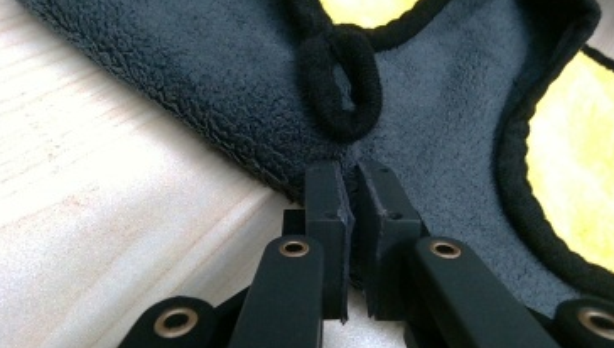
**How far from the camera would you say the spot at (x=71, y=105) is in m? Leave out the unit.**
0.113

**Say the depth of the cloth at (x=211, y=73). I need it in m. Leave out the unit. Answer 'unknown' if you can't see it.**
0.100

**Can you tell if the spot at (x=466, y=267) is more than 0.1 meters away from the camera?**
No.

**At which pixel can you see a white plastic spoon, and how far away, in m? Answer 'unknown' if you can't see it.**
unknown

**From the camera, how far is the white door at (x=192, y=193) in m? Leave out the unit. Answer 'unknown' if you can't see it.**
unknown

